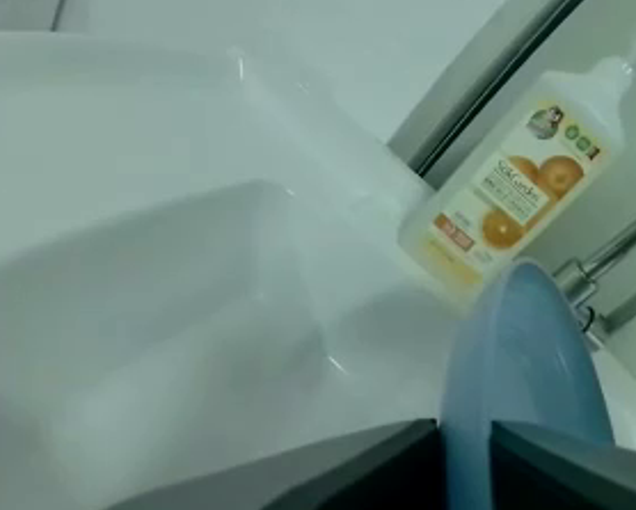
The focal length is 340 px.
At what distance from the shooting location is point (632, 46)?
179 mm

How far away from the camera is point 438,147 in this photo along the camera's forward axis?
0.501 metres

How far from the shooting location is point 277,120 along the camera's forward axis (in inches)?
15.92

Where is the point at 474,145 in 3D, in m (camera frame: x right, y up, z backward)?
(0.225, 0.168, -0.463)

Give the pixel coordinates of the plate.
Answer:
(522,410)

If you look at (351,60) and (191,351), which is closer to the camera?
(191,351)

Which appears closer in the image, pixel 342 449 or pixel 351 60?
pixel 342 449

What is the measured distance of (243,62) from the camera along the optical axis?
1.484 feet

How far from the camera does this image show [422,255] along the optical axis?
31.2cm

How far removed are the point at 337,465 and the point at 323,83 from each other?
1.408ft

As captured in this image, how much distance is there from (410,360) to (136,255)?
25.0 centimetres

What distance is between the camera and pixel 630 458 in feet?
0.157

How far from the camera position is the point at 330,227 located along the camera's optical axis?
0.329 metres

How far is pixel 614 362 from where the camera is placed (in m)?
0.320

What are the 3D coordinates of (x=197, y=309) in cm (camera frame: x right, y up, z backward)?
(-10.6, -4.7, -31.7)

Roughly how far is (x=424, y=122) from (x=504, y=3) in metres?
0.192

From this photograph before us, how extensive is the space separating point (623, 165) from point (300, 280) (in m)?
0.466

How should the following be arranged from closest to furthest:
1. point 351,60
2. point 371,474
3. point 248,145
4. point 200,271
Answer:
point 371,474 → point 200,271 → point 248,145 → point 351,60
